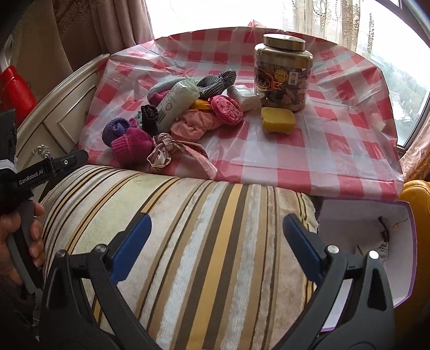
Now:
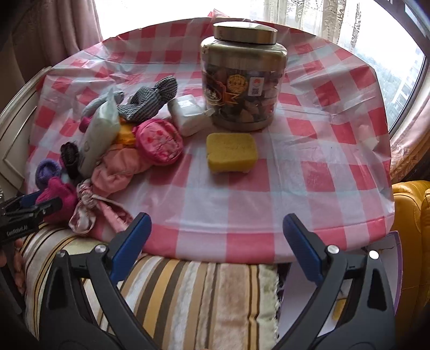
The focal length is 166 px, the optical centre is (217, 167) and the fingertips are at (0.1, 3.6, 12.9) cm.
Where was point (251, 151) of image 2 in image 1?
[292, 119]
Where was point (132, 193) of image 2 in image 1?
[204, 143]
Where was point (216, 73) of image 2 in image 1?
[266, 68]
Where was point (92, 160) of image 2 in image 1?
[172, 117]
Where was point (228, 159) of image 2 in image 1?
[277, 122]
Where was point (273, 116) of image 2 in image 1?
[304, 103]
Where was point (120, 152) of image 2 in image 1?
[197, 113]
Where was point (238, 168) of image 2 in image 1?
[283, 129]
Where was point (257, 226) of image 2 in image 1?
[298, 166]
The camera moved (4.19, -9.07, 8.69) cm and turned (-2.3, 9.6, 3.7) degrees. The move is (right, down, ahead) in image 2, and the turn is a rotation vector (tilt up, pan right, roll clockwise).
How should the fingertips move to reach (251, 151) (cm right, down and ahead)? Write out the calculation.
In image 1: (292, 119)
Lens distortion: too large to triangulate
Estimated depth ≈ 21.4 cm
Right of the camera = (x − centre x) × depth / focal length = (251 − 217) × 21.4 / 166 = 4.4 cm
Down from the camera = (y − centre y) × depth / focal length = (151 − 167) × 21.4 / 166 = -2.1 cm
Offset = (right, down, depth) − fingertips = (4.4, -2.1, 21.4) − (0.1, 3.6, 12.9) = (4.3, -5.7, 8.5) cm
Between the fingers? no
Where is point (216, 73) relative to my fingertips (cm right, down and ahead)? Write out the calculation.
In image 1: (266, 68)
Lens distortion: too large to triangulate
Estimated depth ≈ 20.4 cm
Right of the camera ≈ -0.2 cm
Down from the camera ≈ -13.2 cm
Offset = (right, down, depth) − fingertips = (-0.2, -13.2, 20.4) − (0.1, 3.6, 12.9) = (-0.3, -16.8, 7.5) cm
Between the fingers? no
